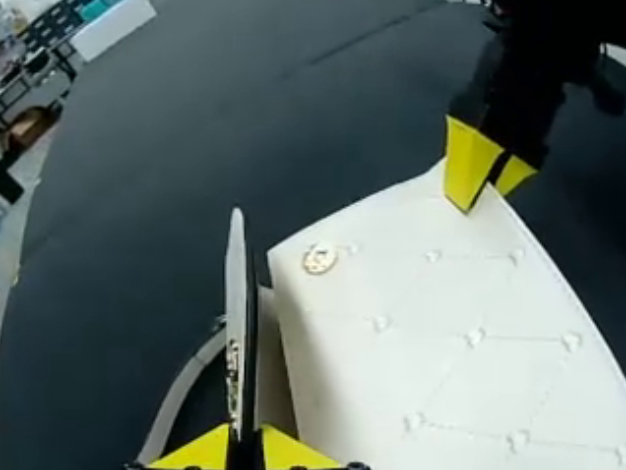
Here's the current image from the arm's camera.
The surface at [441, 103] or the surface at [6, 81]: which one is farther away from the camera?
Answer: My answer is the surface at [6, 81].
Give me the direct distance from the surface at [46, 46] to the surface at [249, 81]. [cm]
Answer: Best guess: 500.3 cm.
Which object lies further away from the lens, the surface at [10, 46] or the surface at [418, 388]?
Answer: I'd go with the surface at [10, 46].
Distance of the surface at [441, 103] relative to the surface at [10, 46]? [cm]
Answer: Around 579.6 cm.
Camera-to-surface at [16, 345] range? [cm]
Answer: Estimated at 34.5 cm.
